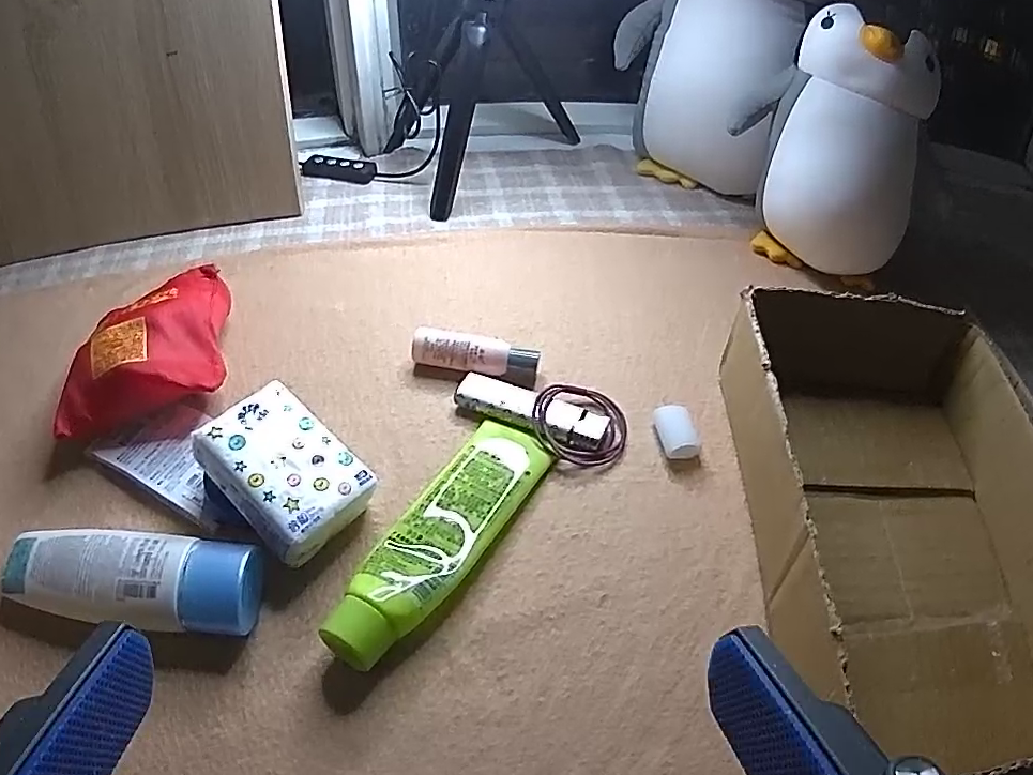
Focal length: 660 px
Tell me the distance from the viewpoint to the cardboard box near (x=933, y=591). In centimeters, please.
25.5 cm
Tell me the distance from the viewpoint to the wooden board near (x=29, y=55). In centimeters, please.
39.9 cm
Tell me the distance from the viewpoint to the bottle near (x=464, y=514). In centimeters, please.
30.1 cm
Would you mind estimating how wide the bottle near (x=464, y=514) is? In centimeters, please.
4.1 cm
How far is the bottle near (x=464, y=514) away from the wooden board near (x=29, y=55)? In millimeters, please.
496 mm
